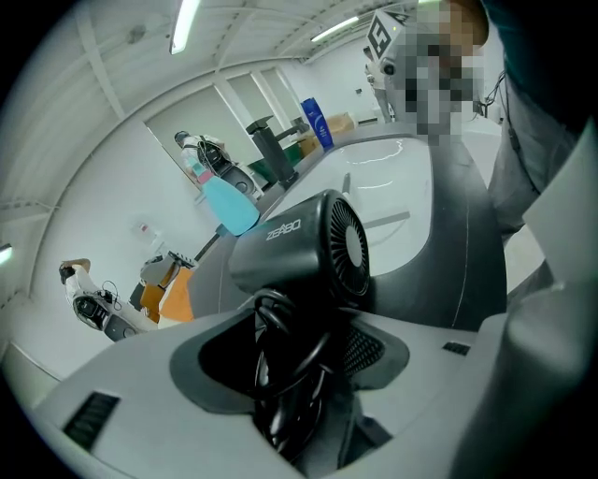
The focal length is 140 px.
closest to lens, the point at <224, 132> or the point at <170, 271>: the point at <170, 271>
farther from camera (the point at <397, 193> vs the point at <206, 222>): the point at <206, 222>
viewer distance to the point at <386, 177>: 0.33m
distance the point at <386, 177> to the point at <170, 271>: 2.22m
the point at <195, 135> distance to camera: 1.99m
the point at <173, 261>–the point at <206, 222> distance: 1.13m
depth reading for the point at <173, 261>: 1.46m
